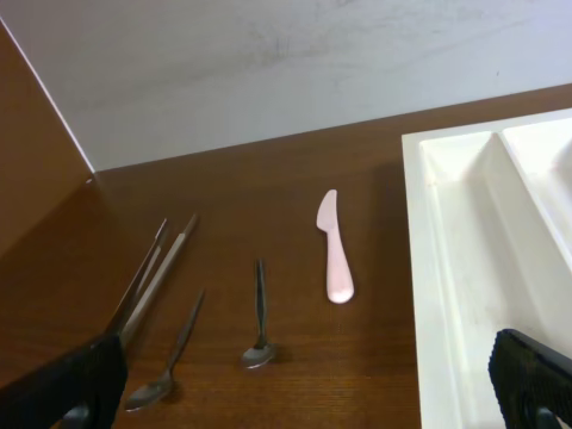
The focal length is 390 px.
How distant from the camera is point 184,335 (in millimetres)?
327

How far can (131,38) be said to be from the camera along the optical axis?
57.9cm

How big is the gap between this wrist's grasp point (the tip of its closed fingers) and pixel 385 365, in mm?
182

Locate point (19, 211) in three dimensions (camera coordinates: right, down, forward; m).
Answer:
(-0.394, -0.004, 0.597)

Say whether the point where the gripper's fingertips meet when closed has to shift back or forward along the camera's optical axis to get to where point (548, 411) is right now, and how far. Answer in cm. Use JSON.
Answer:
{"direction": "back", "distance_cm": 2.3}

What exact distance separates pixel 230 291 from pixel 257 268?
33 millimetres

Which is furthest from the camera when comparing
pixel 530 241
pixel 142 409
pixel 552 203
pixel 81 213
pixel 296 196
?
pixel 81 213

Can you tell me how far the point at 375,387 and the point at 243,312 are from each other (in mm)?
131

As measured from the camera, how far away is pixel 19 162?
60.9cm

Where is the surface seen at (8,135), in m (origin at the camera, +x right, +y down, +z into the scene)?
(-0.412, -0.118, 0.600)

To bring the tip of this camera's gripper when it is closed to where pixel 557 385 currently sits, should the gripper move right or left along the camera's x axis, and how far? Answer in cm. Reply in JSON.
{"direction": "right", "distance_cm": 4.5}

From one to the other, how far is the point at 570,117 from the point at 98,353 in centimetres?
41.7

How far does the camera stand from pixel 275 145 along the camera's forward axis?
0.595m

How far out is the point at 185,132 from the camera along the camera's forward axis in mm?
651

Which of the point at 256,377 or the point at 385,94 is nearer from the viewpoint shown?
the point at 256,377

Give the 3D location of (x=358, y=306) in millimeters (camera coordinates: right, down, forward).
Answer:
(57, 72, 299)

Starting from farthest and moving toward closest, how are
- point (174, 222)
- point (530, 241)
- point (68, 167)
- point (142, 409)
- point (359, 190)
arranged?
point (68, 167) > point (174, 222) > point (359, 190) > point (142, 409) > point (530, 241)

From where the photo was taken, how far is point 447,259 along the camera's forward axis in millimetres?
308

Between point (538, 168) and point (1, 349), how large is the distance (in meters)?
0.552

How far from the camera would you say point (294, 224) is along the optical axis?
41.3 centimetres

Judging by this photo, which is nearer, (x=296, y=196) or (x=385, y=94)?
(x=296, y=196)

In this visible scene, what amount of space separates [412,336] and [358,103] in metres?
0.387

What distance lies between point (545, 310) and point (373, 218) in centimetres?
17.4

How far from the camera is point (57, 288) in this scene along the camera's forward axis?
448 millimetres

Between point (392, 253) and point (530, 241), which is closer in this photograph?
point (530, 241)

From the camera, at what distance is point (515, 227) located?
0.953 ft

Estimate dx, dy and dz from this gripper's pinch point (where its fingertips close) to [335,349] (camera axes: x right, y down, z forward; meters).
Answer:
(0.030, 0.063, 0.179)
